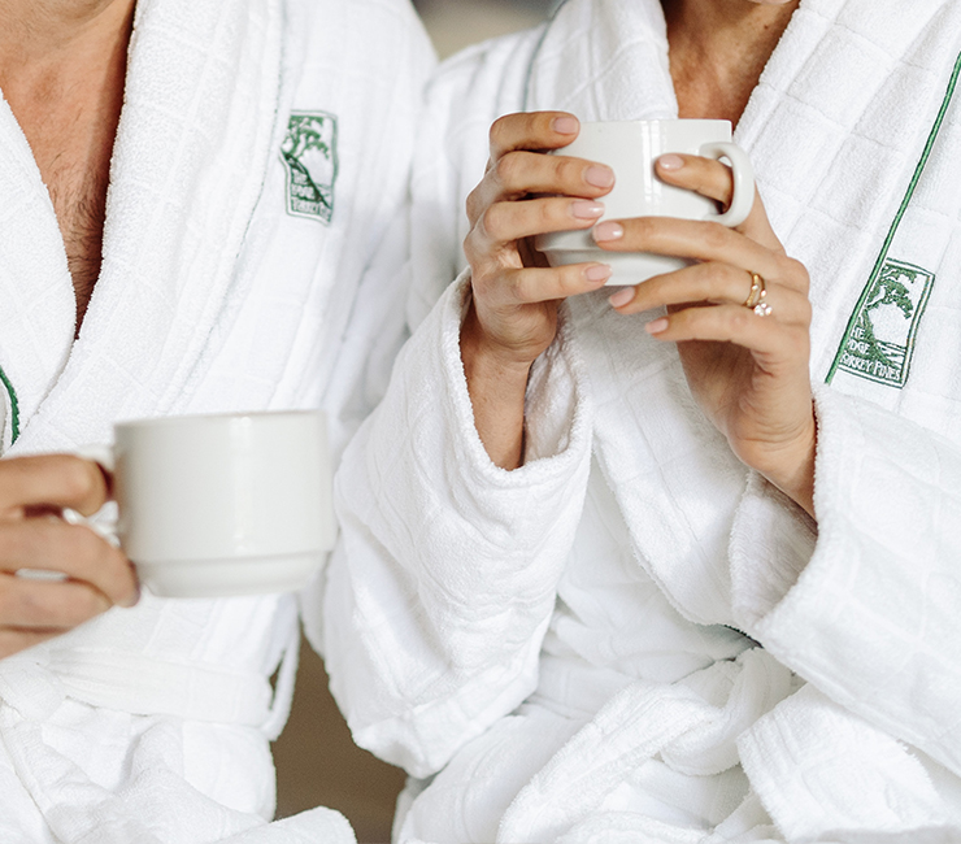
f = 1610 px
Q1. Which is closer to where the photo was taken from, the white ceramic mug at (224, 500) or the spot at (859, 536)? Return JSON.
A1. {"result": "white ceramic mug at (224, 500)"}

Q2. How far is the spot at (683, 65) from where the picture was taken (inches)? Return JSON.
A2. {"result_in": 37.6}

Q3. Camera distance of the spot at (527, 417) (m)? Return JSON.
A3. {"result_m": 0.889}

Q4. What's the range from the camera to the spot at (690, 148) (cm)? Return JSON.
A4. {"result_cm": 69.8}

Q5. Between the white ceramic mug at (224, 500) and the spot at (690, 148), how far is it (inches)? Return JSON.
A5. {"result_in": 9.9}

